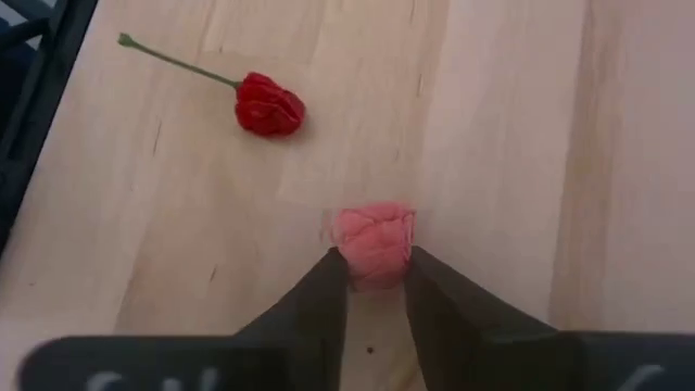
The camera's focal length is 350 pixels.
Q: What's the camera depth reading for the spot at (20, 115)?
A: 5.5 inches
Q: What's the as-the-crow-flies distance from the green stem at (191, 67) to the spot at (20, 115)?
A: 2.9 inches
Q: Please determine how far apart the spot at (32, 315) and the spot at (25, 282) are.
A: 0.5 inches
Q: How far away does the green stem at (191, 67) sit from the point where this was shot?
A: 5.3 inches
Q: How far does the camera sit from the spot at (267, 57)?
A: 5.2 inches
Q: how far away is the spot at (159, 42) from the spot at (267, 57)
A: 1.9 inches
